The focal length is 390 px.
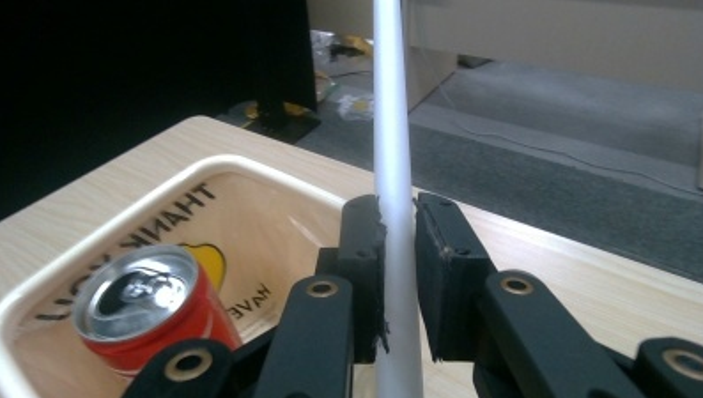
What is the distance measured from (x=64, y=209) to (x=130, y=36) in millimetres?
895

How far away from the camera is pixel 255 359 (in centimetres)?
6.5

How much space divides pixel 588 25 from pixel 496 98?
64.7cm

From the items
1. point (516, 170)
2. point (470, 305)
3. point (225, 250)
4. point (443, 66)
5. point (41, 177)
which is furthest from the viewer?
point (443, 66)

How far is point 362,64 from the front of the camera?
2.298 meters

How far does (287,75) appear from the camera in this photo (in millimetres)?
1550

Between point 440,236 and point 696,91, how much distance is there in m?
1.578

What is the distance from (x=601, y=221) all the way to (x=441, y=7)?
0.981m

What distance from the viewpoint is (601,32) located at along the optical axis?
4.065 feet

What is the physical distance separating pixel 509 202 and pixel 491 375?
1.374 meters

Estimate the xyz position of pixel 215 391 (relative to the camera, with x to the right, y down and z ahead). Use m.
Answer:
(-0.018, 0.026, 0.052)

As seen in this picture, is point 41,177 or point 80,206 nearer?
point 80,206

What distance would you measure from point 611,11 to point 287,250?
55.54 inches

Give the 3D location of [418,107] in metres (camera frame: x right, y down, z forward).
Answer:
(0.331, -0.452, 1.879)

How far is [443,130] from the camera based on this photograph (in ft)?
5.611

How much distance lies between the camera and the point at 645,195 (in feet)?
4.297

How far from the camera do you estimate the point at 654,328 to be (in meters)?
0.296

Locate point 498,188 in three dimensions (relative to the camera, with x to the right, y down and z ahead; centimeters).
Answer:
(54.1, -3.9, 139.9)

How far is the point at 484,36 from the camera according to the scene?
1465 millimetres

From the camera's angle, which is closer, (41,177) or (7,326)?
(7,326)

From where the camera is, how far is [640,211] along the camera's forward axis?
1257mm

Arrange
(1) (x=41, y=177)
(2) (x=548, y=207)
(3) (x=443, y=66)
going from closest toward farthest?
1. (1) (x=41, y=177)
2. (2) (x=548, y=207)
3. (3) (x=443, y=66)

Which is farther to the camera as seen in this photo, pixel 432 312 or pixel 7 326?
pixel 7 326
